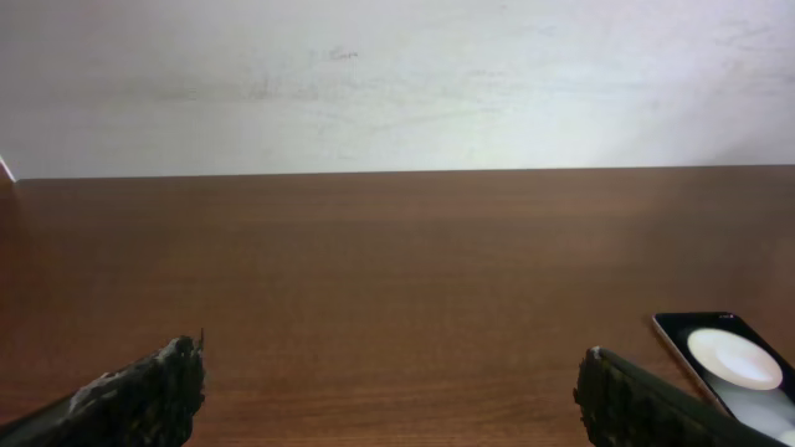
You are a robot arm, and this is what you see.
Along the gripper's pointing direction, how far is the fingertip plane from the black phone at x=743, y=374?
approximately 143 mm

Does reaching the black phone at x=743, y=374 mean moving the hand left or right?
right

